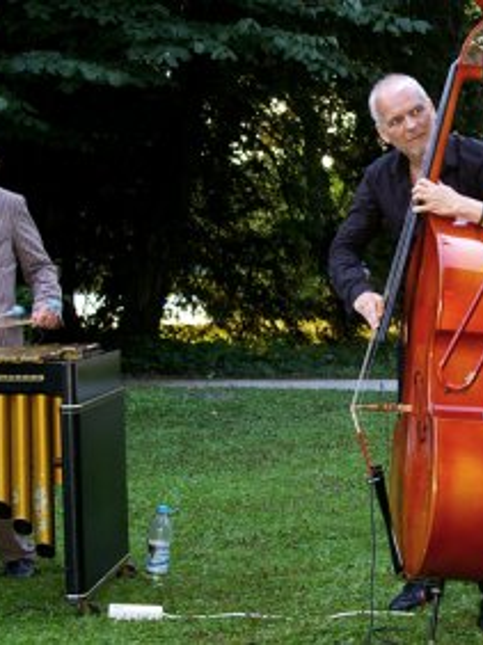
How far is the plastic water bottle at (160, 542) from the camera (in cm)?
653.9
